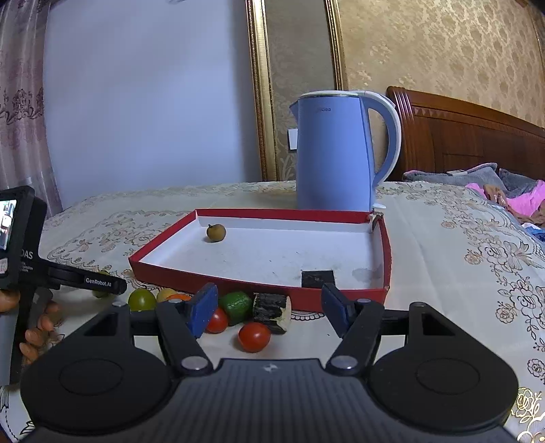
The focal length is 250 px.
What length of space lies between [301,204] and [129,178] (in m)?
1.06

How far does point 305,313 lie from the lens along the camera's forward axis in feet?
0.79

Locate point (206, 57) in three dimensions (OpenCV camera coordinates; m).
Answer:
(-0.296, -0.786, 0.965)

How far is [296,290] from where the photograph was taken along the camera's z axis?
229mm

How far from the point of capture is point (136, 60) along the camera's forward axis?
0.94 metres

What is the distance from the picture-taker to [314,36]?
0.88 metres

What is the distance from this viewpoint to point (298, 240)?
0.38m

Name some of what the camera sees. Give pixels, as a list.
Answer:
- red tomato (217, 321)

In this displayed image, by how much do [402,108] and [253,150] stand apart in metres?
0.74

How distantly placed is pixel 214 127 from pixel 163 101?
29.4 centimetres

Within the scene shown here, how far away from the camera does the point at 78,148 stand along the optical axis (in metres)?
1.06

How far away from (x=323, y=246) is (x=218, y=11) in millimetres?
1217

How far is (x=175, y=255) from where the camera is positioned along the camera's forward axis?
0.37 metres

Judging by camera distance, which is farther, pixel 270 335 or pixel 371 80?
pixel 371 80

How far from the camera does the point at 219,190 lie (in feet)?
2.32

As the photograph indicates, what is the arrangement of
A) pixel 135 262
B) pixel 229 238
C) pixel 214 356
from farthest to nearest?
pixel 229 238 → pixel 135 262 → pixel 214 356

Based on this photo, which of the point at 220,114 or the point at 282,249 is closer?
the point at 282,249

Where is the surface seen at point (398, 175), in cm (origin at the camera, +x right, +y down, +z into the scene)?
(60.2, -24.5, 107.8)
